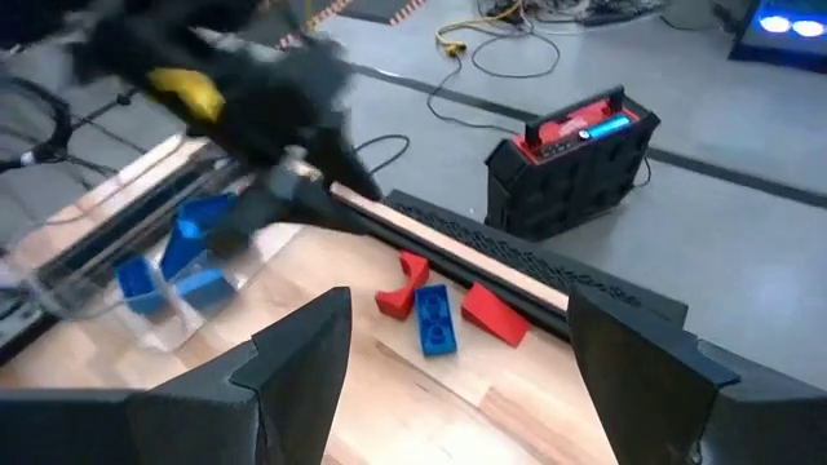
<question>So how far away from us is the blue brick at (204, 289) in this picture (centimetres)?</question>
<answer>43</answer>
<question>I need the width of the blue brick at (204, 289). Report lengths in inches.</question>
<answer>2</answer>
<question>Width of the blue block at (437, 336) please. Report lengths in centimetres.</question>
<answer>3</answer>
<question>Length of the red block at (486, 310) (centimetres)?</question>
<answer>7</answer>
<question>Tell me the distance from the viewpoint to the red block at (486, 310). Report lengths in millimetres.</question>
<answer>396</answer>
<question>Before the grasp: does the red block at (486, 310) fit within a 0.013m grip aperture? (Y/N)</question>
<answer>N.</answer>
